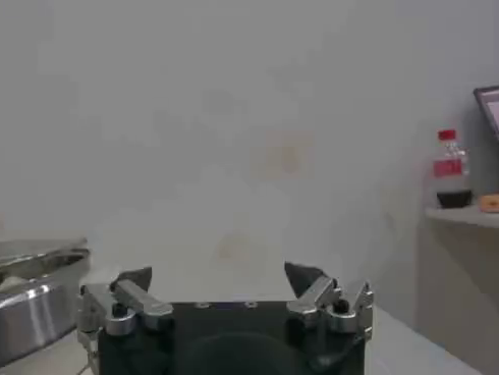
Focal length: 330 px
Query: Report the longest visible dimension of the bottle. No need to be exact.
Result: 168 mm.
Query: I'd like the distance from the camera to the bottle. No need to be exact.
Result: 702 mm.
